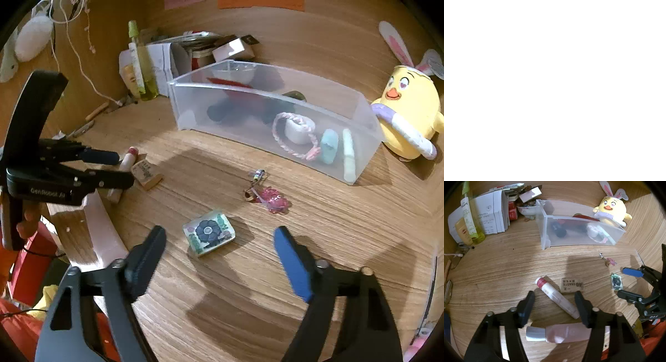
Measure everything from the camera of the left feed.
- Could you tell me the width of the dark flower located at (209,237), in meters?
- Looks like 0.018 meters.
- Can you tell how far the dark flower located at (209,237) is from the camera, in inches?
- About 4.9 inches.
